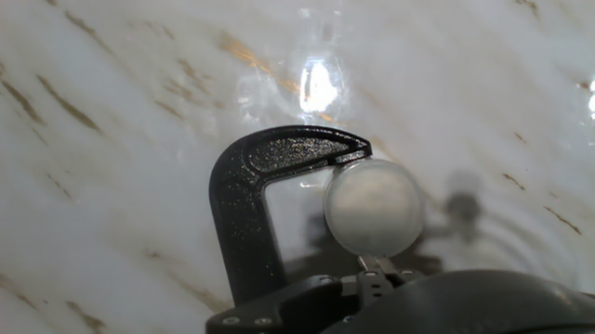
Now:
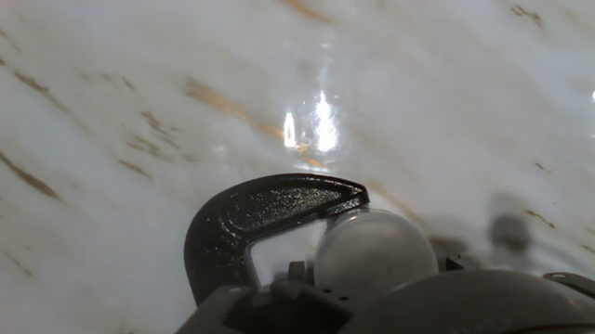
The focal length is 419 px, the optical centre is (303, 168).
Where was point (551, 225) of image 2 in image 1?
[522, 188]
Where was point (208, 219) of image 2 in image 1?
[232, 158]
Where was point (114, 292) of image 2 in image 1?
[145, 215]
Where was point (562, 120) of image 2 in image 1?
[544, 98]
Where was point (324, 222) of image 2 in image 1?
[333, 168]
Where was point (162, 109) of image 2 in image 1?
[196, 59]
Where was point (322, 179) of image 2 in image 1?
[333, 132]
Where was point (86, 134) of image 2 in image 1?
[127, 74]
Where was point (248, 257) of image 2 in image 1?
[264, 194]
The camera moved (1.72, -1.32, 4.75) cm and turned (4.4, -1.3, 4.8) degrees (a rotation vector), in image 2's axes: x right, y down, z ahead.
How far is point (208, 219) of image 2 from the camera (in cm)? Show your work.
In image 1: (232, 158)
Lens distortion: small
Corrected for the turn = (232, 158) rotated by (-4.4, 1.3, -4.8) degrees = (242, 196)
Parallax in x = 242 - 208 = 34 px
Pixels from centre = 242 - 303 = -61 px
Depth = (focal length * move right - pixels from centre * move ahead) / parallax = (419 * 1.72 - (-61) * 4.75) / 34 = (720.68 - (-289.75)) / 34 = 1010.43 / 34 = 29.7 cm
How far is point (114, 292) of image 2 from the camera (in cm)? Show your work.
In image 1: (145, 215)
Lens distortion: small
Corrected for the turn = (145, 215) rotated by (-4.4, 1.3, -4.8) degrees = (160, 260)
Parallax in x = 160 - 114 = 46 px
Pixels from centre = 160 - 303 = -143 px
Depth = (focal length * move right - pixels from centre * move ahead) / parallax = (419 * 1.72 - (-143) * 4.75) / 46 = (720.68 - (-679.25)) / 46 = 1399.93 / 46 = 30.4 cm
